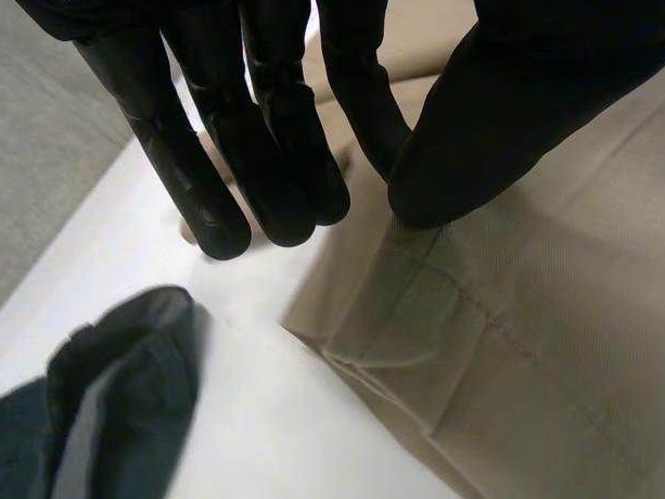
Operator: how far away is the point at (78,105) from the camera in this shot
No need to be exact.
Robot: 645 mm
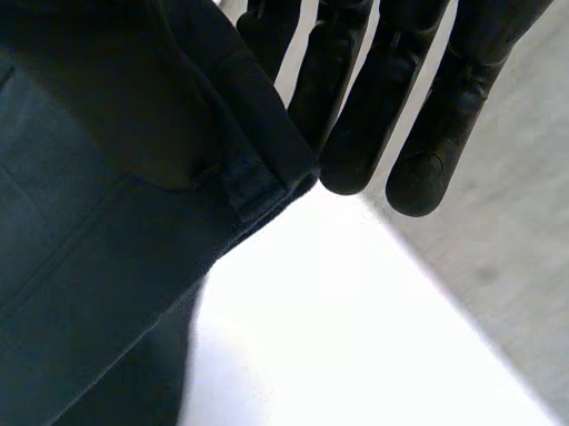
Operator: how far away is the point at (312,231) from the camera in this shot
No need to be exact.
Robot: 617 mm
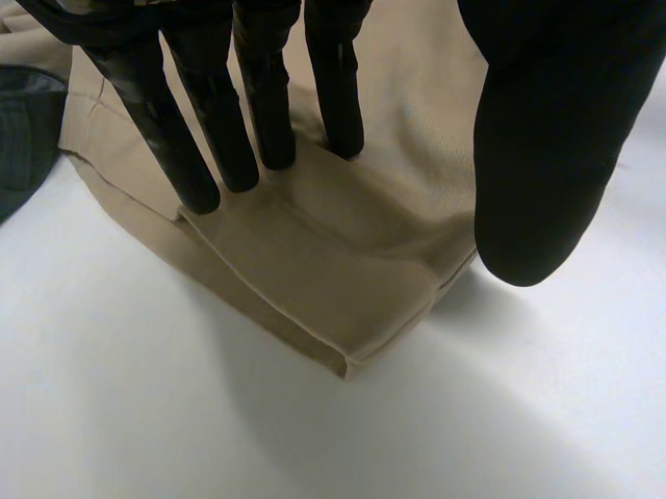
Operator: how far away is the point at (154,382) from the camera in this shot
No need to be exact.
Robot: 164 mm
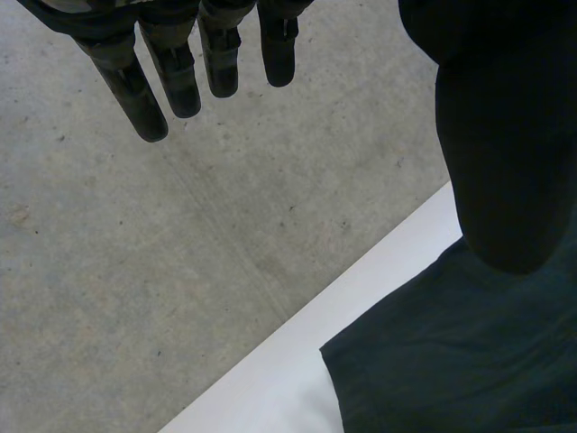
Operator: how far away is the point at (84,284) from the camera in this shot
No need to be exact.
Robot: 568 mm
